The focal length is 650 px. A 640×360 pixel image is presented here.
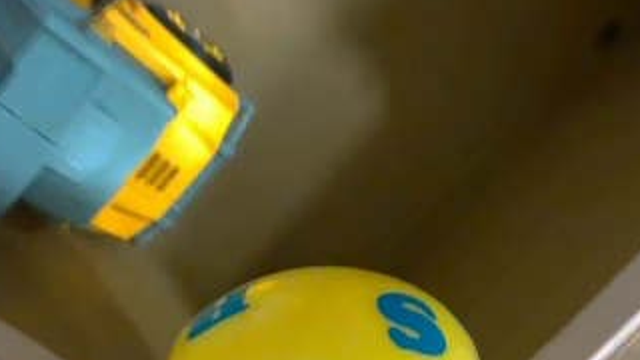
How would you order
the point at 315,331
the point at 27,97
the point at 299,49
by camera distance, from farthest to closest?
the point at 299,49, the point at 27,97, the point at 315,331

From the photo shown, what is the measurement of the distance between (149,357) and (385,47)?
0.404ft

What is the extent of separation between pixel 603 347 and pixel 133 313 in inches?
4.59

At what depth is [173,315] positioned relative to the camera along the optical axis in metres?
0.189

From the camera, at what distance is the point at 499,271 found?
18.8 cm

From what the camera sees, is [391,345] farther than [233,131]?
No

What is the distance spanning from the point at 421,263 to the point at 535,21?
0.298ft

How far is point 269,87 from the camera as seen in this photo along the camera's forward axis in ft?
0.706

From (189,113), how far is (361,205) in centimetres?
8.1

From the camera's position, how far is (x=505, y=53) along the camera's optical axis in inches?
8.80

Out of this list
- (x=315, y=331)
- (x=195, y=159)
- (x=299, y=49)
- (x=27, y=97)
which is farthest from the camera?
(x=299, y=49)

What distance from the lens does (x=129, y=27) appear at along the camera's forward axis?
16.2 cm

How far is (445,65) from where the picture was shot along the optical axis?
0.727 feet

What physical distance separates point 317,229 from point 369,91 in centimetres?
5.1

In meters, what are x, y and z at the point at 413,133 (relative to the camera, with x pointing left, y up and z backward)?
(-0.032, 0.016, -0.226)

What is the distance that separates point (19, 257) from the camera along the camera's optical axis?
0.502ft

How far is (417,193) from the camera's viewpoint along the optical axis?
23.2 centimetres

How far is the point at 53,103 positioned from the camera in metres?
0.135

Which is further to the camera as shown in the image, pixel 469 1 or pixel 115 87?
pixel 469 1

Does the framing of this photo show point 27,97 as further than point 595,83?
No

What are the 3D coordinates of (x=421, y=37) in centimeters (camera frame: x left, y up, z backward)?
(-3.3, 4.7, -21.8)

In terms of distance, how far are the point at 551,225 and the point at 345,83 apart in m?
0.081

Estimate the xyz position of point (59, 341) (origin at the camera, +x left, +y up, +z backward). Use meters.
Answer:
(0.056, -0.034, -0.137)
